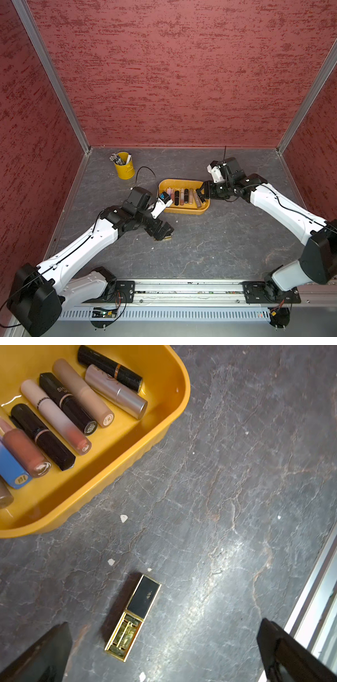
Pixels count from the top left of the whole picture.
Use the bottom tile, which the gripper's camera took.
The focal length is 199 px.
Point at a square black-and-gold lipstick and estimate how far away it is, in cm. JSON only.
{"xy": [133, 617], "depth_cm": 19.6}
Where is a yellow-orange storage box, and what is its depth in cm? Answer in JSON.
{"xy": [98, 482], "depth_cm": 16.8}
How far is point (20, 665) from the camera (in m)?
0.068
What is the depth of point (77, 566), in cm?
21.4
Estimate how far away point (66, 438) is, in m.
0.219
